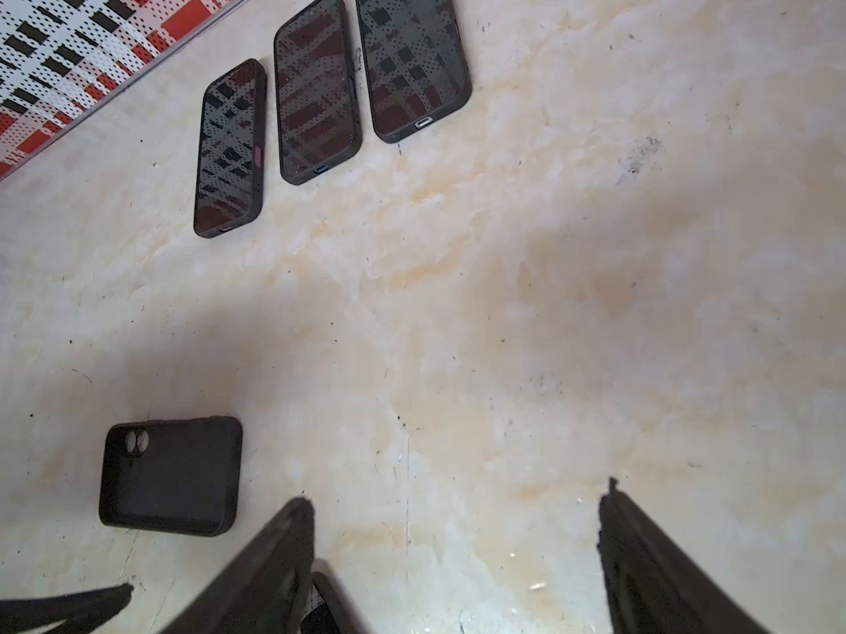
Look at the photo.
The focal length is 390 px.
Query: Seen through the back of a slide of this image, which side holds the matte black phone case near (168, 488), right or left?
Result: right
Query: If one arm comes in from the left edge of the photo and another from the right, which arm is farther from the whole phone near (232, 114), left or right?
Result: right
